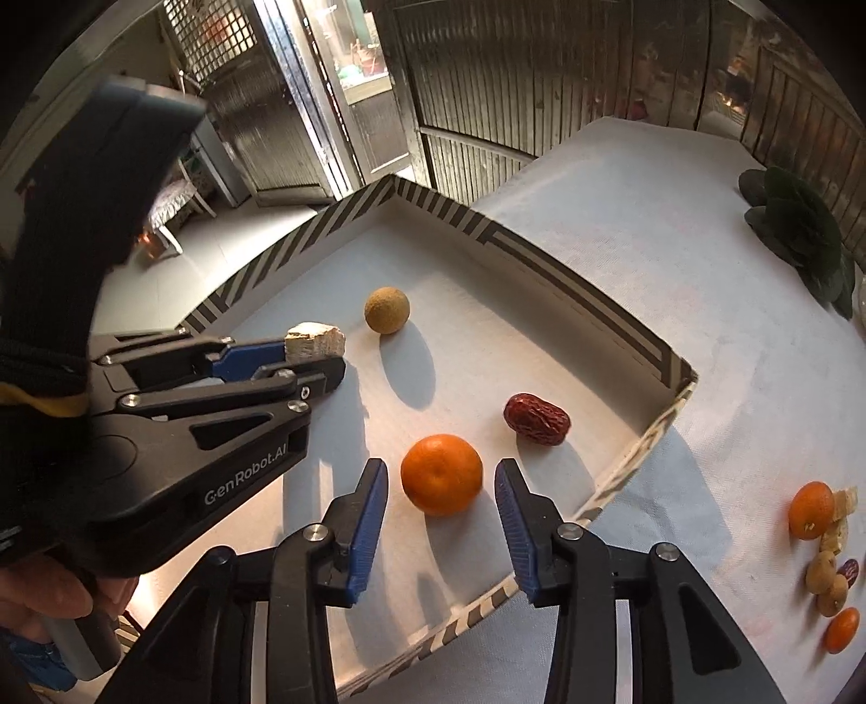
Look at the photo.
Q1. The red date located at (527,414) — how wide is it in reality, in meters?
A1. about 0.017 m

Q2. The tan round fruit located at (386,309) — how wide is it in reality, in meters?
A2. about 0.023 m

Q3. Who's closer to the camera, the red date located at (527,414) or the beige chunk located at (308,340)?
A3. the red date

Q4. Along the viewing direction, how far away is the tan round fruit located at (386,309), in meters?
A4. about 0.162 m

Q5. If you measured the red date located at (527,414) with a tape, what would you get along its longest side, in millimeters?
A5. about 28 mm

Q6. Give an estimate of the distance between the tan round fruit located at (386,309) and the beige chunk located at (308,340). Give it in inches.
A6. about 1.6 in

